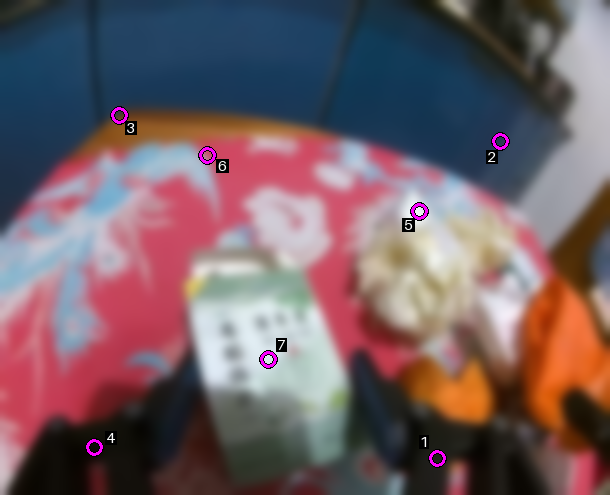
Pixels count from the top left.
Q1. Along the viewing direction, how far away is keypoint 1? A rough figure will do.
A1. approximately 50 mm

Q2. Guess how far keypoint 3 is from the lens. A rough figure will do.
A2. approximately 258 mm

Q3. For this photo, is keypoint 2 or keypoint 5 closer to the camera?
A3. keypoint 5

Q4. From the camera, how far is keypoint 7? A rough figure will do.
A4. approximately 100 mm

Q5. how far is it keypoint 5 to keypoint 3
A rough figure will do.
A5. approximately 331 mm

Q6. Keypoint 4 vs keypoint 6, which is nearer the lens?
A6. keypoint 4

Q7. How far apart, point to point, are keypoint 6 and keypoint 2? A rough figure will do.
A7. approximately 922 mm

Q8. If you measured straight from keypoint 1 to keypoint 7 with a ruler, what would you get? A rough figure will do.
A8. approximately 70 mm

